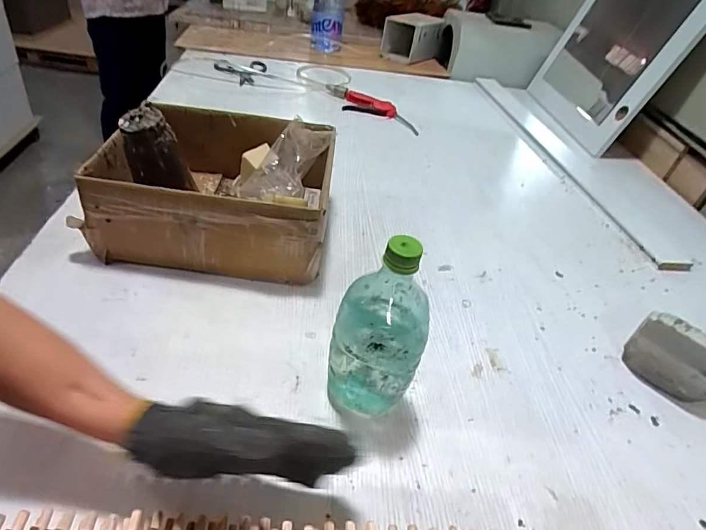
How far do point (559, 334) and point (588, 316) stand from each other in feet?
0.253

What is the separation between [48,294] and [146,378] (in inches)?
7.93

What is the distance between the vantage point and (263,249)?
592 millimetres

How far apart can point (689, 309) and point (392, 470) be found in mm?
571

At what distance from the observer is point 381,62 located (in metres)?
1.556

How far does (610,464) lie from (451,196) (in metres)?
0.525

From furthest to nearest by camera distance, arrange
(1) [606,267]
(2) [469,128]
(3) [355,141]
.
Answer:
(2) [469,128] > (3) [355,141] > (1) [606,267]

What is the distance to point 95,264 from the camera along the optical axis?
59.7cm

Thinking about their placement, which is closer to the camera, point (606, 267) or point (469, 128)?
point (606, 267)

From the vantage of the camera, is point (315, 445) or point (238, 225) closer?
point (315, 445)

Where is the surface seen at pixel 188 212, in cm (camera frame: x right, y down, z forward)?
(-20.8, -6.7, 55.4)

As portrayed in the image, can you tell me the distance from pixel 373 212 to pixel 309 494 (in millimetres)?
515

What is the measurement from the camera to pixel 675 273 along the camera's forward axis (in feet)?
2.634

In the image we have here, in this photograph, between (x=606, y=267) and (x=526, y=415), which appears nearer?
(x=526, y=415)

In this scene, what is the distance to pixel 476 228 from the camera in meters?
0.815

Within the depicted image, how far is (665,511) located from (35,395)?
1.922 feet

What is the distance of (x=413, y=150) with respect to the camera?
39.90 inches

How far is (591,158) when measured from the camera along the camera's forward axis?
1160 millimetres

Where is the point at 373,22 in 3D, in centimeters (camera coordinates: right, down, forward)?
(7.5, -96.6, 182.3)

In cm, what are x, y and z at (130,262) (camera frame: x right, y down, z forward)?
(-31.1, -0.3, 60.6)

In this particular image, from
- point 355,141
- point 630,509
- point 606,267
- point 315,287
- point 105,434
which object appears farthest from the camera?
point 355,141

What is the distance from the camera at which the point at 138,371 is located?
0.486 metres

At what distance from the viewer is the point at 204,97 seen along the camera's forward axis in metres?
1.177
